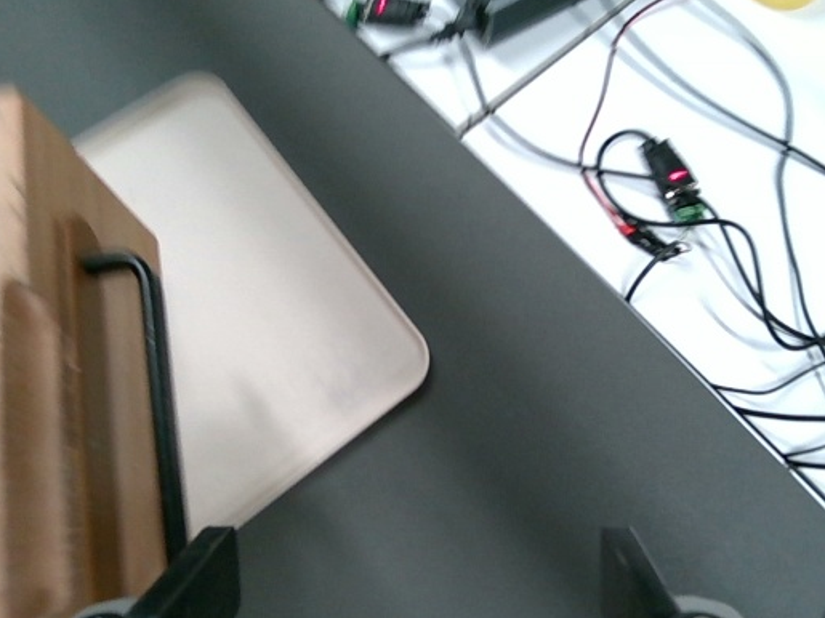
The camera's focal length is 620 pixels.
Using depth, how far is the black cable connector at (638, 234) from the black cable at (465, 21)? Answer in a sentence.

The direct distance between the black cable connector at (638, 234) and the black cable at (465, 21) works out to 28.5cm.

